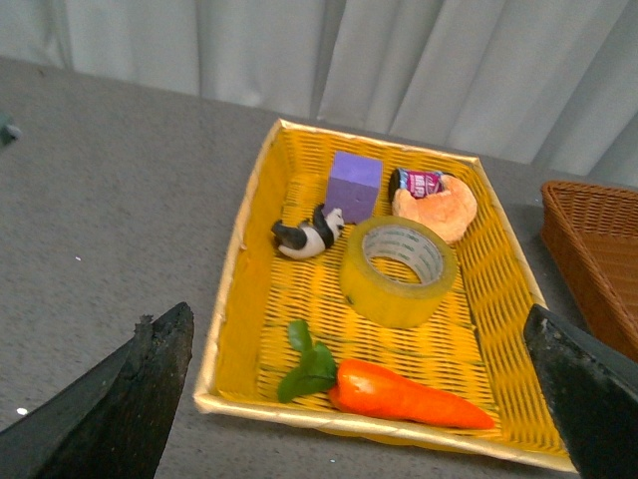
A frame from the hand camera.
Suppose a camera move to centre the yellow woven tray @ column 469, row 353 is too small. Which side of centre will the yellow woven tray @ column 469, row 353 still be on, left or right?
right
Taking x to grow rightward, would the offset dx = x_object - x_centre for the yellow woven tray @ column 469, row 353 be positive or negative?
positive
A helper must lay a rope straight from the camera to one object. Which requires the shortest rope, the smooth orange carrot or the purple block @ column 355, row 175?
the smooth orange carrot
